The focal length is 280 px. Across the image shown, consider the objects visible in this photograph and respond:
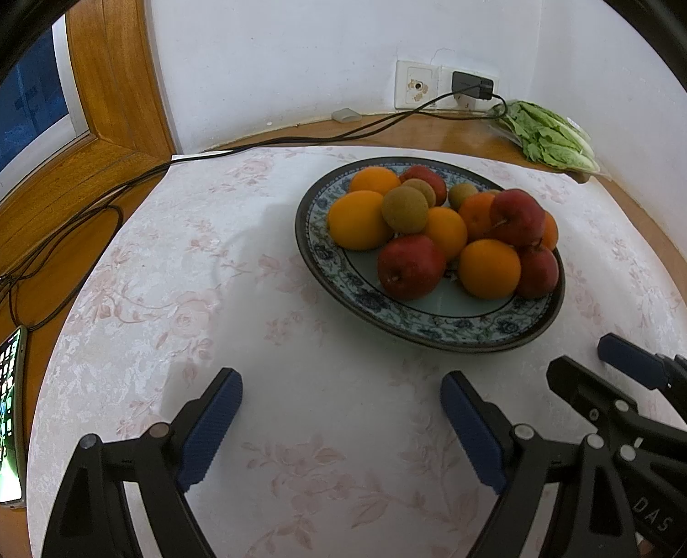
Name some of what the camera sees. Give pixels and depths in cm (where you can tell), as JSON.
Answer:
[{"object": "shallow plate", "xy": [425, 325], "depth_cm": 12.5}, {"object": "pale cloth", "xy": [306, 396], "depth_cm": 11.0}, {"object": "lit phone", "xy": [7, 418]}]

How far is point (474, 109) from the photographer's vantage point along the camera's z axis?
0.433 m

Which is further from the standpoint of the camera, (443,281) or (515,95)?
(515,95)

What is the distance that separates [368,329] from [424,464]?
2.69 inches

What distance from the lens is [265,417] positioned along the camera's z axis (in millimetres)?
103

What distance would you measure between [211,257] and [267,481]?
0.439 feet

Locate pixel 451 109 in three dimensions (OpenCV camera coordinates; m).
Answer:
(0.198, -0.314, 0.418)

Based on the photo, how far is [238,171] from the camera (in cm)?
24.5

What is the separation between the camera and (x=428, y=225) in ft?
0.455

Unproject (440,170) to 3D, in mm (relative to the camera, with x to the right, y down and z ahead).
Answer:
(81, -93, 215)

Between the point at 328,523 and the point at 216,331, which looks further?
the point at 216,331

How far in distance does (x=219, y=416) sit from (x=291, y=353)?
48 mm

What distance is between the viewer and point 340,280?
13.9 cm

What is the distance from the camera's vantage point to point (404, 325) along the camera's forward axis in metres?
0.121

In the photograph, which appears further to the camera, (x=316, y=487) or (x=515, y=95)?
(x=515, y=95)

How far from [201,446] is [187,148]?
13.92 inches

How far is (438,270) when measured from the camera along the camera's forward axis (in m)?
0.126

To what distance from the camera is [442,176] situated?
21.4cm
